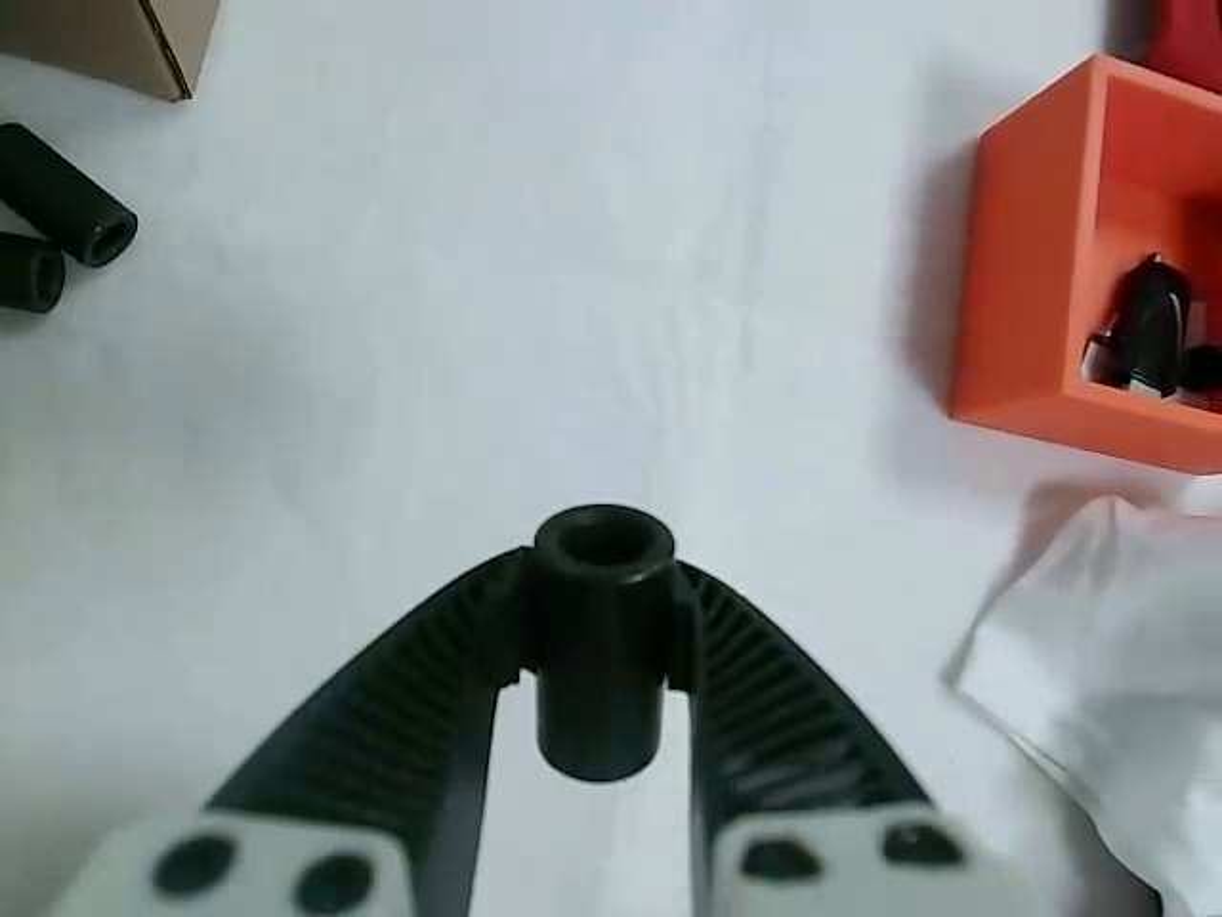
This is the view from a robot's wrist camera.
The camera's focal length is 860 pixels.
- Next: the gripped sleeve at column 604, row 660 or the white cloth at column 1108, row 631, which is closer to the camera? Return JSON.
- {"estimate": "gripped sleeve"}
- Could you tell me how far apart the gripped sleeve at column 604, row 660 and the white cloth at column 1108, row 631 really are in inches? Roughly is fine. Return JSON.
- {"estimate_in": 8}
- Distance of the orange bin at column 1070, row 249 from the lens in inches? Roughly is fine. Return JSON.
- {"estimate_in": 9}
